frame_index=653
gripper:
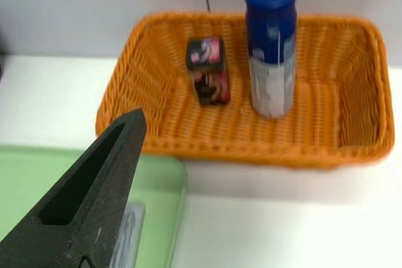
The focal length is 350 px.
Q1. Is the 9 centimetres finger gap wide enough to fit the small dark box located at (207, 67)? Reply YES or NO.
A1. YES

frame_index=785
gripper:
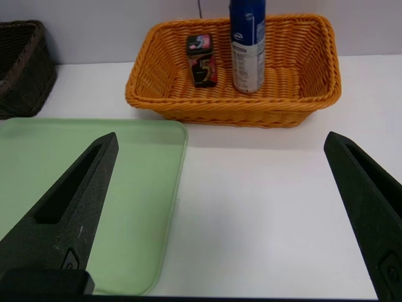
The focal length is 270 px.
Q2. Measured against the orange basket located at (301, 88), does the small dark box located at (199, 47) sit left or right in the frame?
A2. left

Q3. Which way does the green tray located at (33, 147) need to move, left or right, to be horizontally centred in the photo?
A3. right

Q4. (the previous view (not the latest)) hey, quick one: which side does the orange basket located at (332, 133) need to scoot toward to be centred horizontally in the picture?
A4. left

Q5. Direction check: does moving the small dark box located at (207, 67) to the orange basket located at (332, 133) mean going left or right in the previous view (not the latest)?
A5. right

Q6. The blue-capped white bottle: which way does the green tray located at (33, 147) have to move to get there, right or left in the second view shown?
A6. right

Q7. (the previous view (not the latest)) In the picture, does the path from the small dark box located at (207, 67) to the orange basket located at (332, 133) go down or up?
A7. down

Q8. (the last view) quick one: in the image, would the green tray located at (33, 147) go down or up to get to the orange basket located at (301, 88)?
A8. up

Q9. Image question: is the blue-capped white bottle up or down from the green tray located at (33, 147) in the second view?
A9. up

